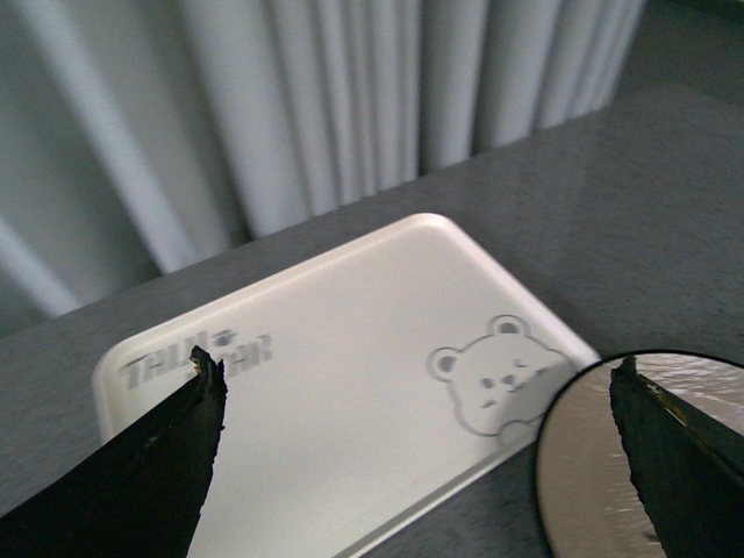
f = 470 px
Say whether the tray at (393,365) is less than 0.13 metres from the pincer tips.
No.
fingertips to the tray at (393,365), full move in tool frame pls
Right 0.011 metres / down 0.198 metres / forward 0.245 metres.
